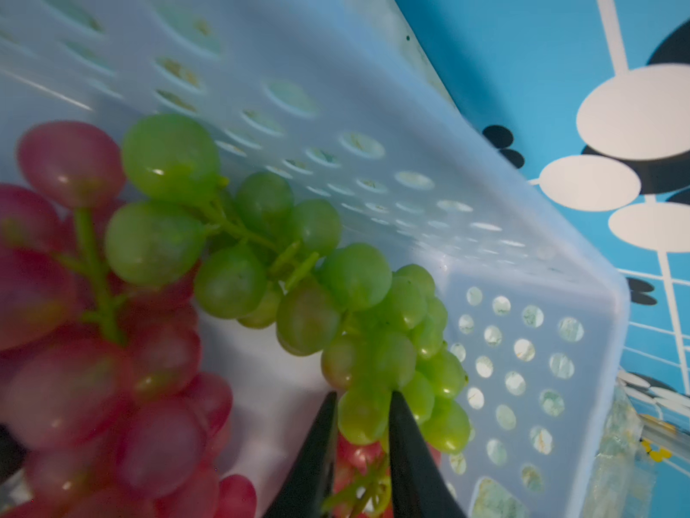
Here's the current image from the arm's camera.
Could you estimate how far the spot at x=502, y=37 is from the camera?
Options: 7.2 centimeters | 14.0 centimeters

14.0 centimeters

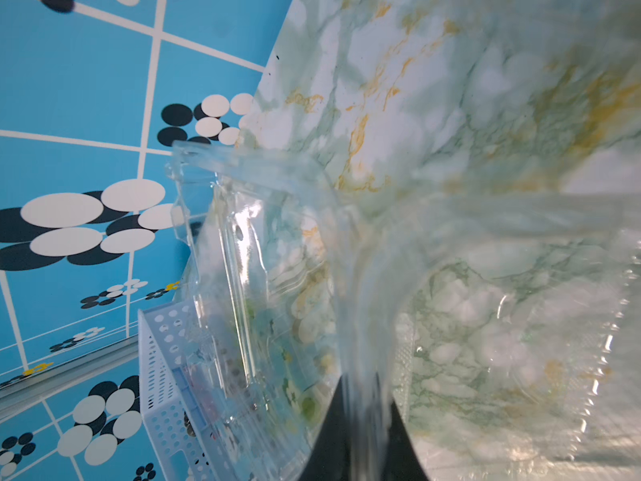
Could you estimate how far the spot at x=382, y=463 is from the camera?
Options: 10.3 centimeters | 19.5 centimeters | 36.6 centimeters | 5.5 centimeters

5.5 centimeters

